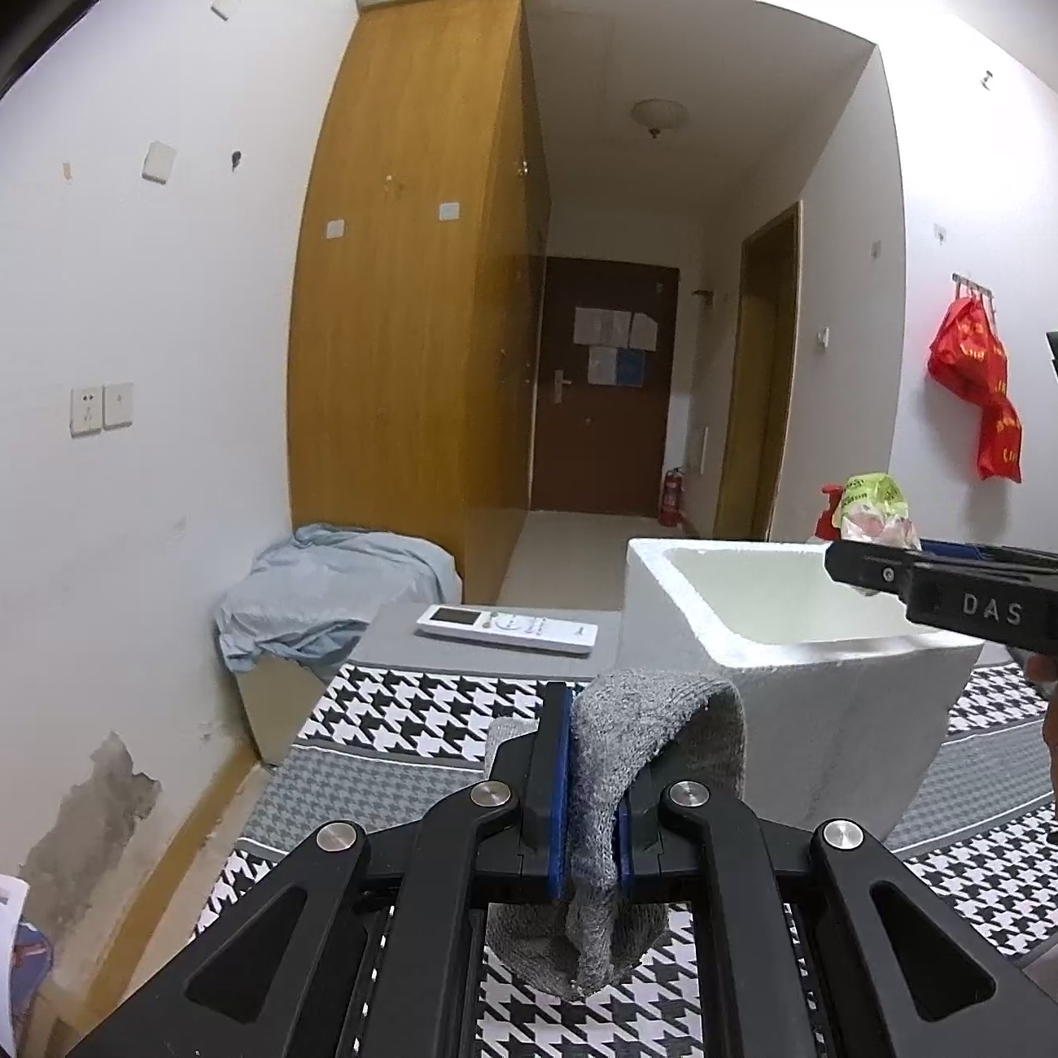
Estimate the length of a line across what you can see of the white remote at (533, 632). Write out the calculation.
True size ≈ 19.2 cm
Edges: (420, 617), (595, 641)
Size in the image = √((595 − 420)² + (641 − 617)²) = 177 px
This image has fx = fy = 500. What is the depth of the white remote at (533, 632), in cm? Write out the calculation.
Distance from the camera = focal length × true size / size in the image = 500 × 19.2 / 177 = 54.2 cm
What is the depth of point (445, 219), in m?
1.14
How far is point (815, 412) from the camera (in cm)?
179.8
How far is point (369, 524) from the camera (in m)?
1.45
